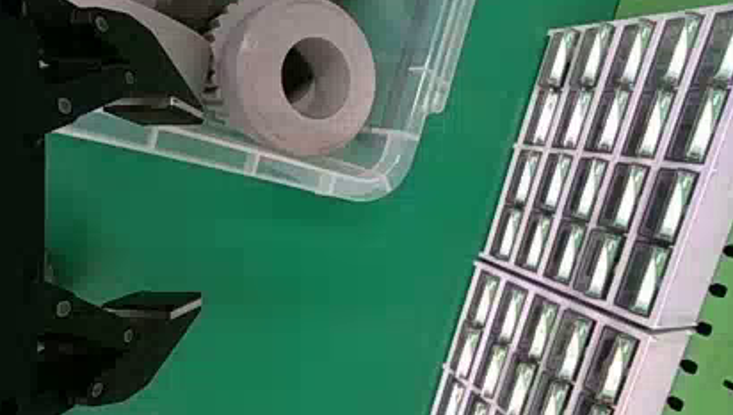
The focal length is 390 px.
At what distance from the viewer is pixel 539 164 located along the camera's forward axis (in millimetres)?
504

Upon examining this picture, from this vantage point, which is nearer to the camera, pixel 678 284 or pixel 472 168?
pixel 678 284

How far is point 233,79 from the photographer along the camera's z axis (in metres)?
0.227

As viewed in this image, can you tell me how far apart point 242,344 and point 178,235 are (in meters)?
0.134

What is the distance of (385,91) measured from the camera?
0.918ft

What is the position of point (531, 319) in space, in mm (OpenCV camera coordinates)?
(204, 139, 474)

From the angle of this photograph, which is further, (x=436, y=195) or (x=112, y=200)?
(x=436, y=195)

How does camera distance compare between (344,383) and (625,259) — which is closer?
(625,259)

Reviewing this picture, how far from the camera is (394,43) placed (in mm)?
282

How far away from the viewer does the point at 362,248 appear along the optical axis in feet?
1.443

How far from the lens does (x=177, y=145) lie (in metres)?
0.175

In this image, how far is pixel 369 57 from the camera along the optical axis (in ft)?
0.865

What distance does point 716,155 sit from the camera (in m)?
0.368

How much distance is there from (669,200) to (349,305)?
0.354 meters

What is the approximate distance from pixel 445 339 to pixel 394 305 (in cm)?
12.8

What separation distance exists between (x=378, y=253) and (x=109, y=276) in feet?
0.873

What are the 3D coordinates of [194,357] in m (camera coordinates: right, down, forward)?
(-0.165, 0.144, 0.367)

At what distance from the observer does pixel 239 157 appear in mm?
192

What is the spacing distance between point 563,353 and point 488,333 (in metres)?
0.101

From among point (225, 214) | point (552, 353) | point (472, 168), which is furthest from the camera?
point (472, 168)

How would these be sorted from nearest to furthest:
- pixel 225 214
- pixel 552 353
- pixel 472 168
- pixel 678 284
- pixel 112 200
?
pixel 112 200
pixel 225 214
pixel 678 284
pixel 552 353
pixel 472 168

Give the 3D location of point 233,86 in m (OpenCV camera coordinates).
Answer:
(-0.079, -0.072, 0.229)
